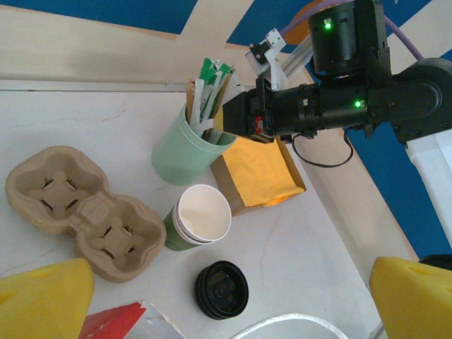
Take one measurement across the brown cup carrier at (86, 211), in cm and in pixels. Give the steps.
Real size ≈ 21.2 cm
Endpoints: (24, 161), (150, 263)
Apparent size = sqrt((150 - 24)^2 + (263 - 161)^2) = 162 px
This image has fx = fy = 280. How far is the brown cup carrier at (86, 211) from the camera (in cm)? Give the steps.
Depth = focal length * real size / apparent size = 280 * 21.2 / 162 = 36.6 cm
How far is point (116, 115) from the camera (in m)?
0.553
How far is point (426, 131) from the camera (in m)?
0.257
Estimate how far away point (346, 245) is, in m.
0.764
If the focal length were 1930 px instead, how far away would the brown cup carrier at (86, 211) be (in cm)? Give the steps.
Depth = focal length * real size / apparent size = 1930 * 21.2 / 162 = 252.6 cm
